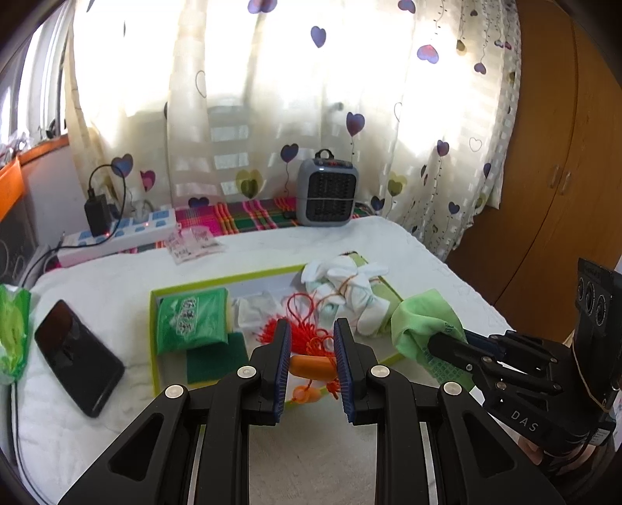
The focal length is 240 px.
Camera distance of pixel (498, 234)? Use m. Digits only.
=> 0.763
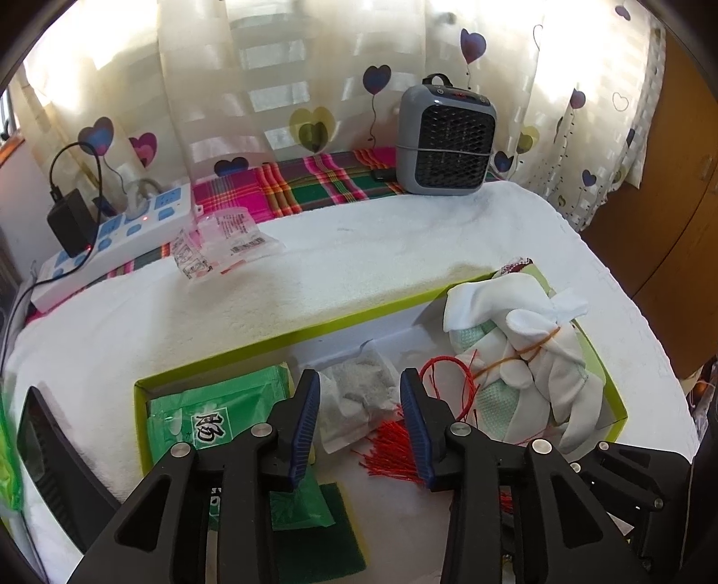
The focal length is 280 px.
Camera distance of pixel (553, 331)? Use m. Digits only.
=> 0.115
